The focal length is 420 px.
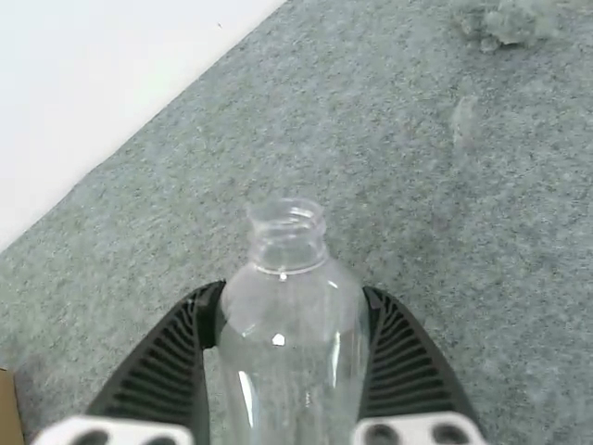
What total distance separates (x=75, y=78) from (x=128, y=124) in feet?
0.231

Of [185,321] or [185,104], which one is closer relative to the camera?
[185,321]

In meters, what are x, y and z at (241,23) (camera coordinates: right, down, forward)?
(-0.076, -0.236, 0.496)

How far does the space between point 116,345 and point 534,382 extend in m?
0.290

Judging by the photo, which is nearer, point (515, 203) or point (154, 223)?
point (515, 203)

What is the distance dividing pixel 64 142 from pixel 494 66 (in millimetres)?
417

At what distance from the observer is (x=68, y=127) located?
16.63 inches

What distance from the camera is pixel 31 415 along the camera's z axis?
31.7 cm

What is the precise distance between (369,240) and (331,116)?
0.476 ft

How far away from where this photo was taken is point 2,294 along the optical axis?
0.405 metres

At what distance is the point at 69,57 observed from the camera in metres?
0.391

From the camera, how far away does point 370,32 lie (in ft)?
1.469

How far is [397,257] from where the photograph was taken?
0.293 metres

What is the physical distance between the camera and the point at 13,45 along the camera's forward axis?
1.175 ft

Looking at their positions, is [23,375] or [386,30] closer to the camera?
[23,375]

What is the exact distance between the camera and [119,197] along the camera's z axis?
1.407 feet

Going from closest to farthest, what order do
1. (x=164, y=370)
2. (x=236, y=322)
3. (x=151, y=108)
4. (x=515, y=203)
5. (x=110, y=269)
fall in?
(x=164, y=370)
(x=236, y=322)
(x=515, y=203)
(x=110, y=269)
(x=151, y=108)

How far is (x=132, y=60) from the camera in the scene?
1.408 ft

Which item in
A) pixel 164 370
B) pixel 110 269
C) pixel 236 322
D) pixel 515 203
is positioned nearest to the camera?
pixel 164 370

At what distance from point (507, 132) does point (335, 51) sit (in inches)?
8.29

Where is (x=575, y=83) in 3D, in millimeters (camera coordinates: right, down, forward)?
(209, -108, 323)

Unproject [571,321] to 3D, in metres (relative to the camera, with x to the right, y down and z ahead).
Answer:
(0.150, 0.055, 0.237)

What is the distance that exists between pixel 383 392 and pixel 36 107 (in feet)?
1.424
